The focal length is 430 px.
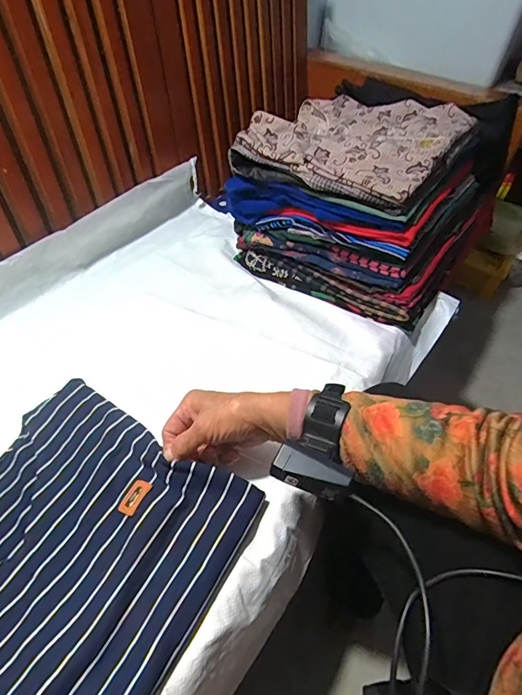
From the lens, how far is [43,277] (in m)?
0.648

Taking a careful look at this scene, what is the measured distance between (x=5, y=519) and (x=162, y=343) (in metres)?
0.300

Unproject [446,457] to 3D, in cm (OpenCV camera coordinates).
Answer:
(15.2, 9.0, 35.2)

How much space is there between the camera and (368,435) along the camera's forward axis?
0.377 m

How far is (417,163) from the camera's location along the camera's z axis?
583 millimetres

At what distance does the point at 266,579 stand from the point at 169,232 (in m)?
0.597

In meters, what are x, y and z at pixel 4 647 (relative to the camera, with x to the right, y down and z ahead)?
(-0.207, 0.242, 0.346)

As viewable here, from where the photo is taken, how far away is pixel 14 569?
15.28 inches

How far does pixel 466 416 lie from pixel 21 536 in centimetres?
41.8

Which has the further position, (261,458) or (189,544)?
(261,458)

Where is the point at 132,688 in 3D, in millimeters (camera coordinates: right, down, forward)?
(-96, 255, 321)

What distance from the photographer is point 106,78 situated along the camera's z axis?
2.090ft

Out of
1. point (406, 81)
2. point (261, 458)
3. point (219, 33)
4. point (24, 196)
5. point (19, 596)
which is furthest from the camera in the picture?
point (406, 81)

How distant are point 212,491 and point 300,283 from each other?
387 mm

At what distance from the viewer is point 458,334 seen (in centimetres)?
122.5

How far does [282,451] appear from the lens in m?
0.386

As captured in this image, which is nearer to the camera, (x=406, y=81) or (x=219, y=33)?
(x=219, y=33)

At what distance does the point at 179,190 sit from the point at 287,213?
0.908ft

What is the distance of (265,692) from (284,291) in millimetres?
611

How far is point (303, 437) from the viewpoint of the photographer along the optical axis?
0.400 meters

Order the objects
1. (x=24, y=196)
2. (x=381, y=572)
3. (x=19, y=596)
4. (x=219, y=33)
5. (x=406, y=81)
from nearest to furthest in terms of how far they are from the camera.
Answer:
1. (x=19, y=596)
2. (x=381, y=572)
3. (x=24, y=196)
4. (x=219, y=33)
5. (x=406, y=81)

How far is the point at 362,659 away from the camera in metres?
0.682

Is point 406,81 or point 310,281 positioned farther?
point 406,81
